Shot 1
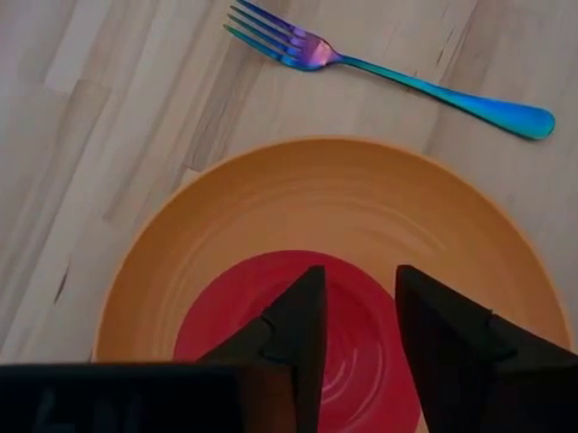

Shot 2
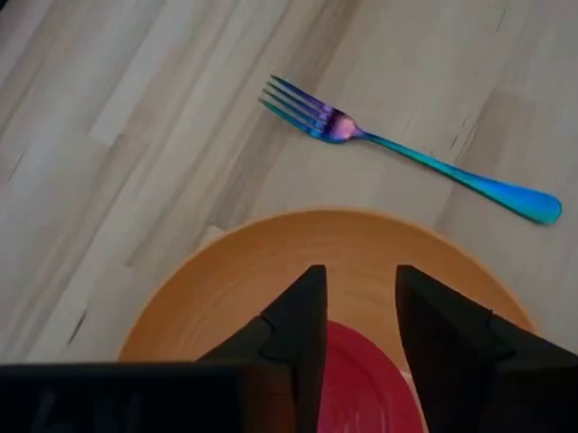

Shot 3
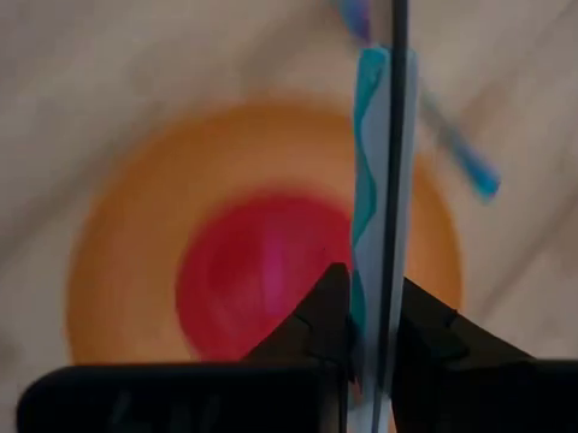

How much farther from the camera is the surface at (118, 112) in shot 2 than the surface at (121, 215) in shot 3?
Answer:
7.0 centimeters
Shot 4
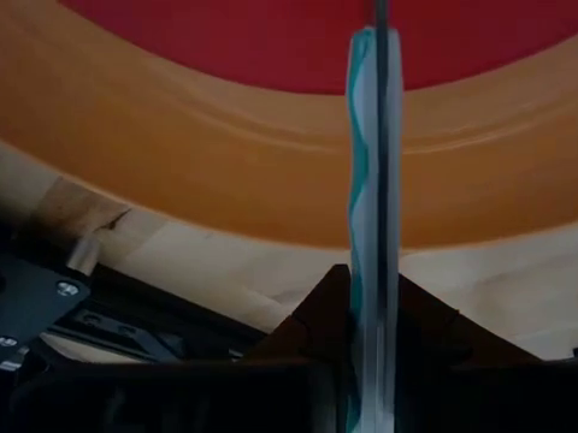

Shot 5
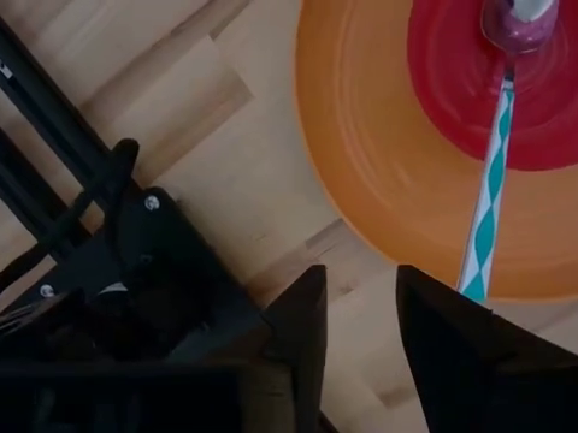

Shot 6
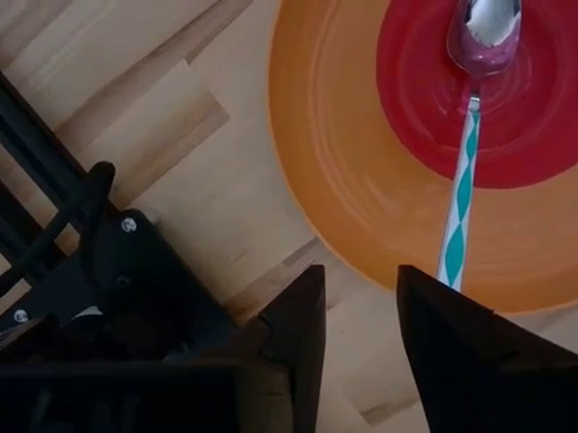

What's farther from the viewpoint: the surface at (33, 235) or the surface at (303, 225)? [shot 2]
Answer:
the surface at (33, 235)
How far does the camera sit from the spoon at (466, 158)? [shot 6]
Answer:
18.2 centimeters
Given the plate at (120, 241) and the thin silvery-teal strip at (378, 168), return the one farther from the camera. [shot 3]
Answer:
the plate
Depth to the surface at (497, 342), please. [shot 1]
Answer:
6.0 centimeters
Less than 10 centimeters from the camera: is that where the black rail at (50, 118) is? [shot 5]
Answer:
no
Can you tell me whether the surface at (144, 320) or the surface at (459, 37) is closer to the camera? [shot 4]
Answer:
the surface at (459, 37)
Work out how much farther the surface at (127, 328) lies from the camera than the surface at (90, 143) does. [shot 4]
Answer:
10.7 centimeters
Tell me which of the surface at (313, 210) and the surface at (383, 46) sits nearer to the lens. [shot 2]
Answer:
the surface at (313, 210)
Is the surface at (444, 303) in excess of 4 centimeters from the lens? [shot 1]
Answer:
yes
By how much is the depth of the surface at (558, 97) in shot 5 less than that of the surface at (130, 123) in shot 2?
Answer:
9.0 centimeters
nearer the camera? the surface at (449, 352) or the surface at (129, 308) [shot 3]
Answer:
the surface at (449, 352)
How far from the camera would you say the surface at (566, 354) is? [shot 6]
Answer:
5.6 centimeters
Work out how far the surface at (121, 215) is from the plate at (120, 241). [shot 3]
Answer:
1.5 centimeters
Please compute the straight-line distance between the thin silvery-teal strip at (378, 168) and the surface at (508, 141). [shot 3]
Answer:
30.4 centimeters
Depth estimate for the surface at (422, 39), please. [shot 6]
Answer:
21.6 centimeters
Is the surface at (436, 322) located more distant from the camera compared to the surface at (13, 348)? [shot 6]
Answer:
no
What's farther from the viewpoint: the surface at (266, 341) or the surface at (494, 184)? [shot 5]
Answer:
the surface at (494, 184)
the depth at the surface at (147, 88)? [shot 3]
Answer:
25.3 centimeters
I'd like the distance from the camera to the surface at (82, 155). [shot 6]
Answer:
27.6 centimeters
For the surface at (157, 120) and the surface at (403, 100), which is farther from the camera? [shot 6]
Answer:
the surface at (157, 120)
